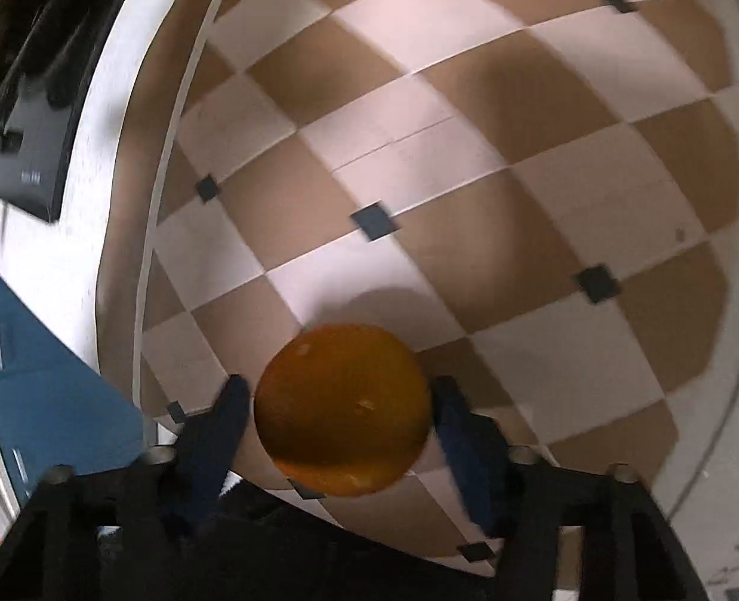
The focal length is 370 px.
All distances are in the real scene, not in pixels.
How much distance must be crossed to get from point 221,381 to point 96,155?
19.3 centimetres

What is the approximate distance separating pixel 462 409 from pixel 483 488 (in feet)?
0.090

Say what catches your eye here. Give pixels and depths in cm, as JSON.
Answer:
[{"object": "orange", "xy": [343, 409], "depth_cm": 9.2}]

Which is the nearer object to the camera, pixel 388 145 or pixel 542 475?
pixel 542 475

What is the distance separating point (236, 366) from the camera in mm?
167

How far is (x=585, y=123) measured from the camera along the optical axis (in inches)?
4.27

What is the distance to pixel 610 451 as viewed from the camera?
116 mm

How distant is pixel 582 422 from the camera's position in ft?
0.393

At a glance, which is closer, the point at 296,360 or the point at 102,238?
the point at 296,360

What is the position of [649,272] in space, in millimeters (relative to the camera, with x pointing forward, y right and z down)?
(107, 104, -9)

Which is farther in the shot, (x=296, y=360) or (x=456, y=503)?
(x=456, y=503)

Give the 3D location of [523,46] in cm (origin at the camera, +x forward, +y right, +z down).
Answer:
(11.1, 6.4, -9.9)

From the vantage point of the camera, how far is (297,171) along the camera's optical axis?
0.483 ft

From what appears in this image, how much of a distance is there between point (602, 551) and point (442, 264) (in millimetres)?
106

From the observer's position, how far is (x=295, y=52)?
142 mm

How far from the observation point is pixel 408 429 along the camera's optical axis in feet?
0.314

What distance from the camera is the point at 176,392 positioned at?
184mm

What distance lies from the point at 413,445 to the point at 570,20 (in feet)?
0.561
